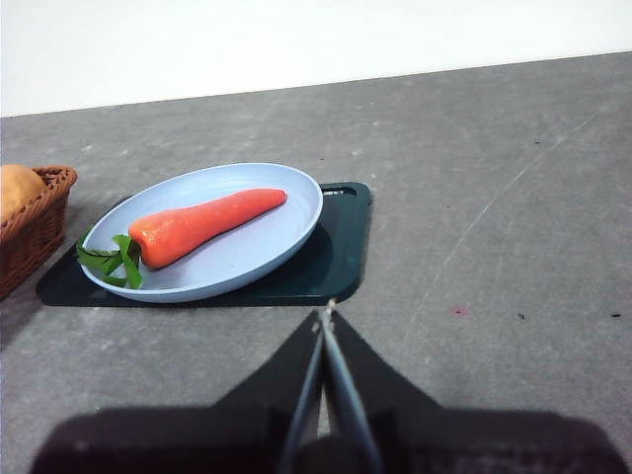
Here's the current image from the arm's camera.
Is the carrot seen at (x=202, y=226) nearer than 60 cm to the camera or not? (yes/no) yes
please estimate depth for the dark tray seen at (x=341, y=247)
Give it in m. I'd say 0.350 m.
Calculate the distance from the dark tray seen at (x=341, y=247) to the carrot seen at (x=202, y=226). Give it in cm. Looks like 11.3 cm.
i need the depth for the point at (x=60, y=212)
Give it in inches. Approximately 16.2 in.
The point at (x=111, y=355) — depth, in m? Its depth is about 0.300 m.
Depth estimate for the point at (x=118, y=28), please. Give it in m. 0.740 m from the camera.
